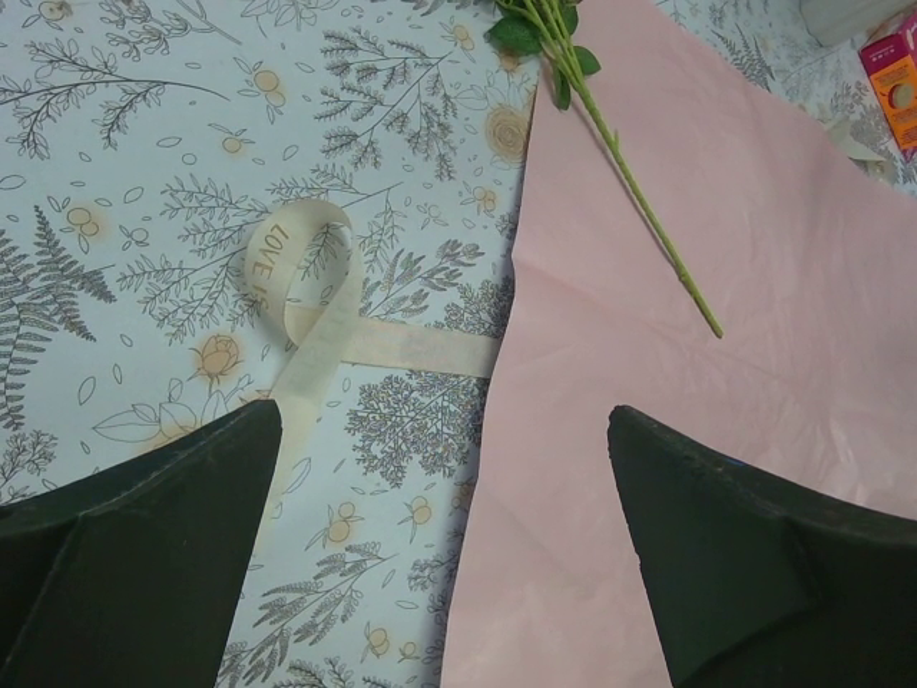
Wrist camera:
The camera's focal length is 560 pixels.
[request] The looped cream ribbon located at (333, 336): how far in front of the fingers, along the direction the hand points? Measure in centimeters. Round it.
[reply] 10 cm.
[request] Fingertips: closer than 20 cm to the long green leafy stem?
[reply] No.
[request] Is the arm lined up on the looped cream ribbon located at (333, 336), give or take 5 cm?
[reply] No.
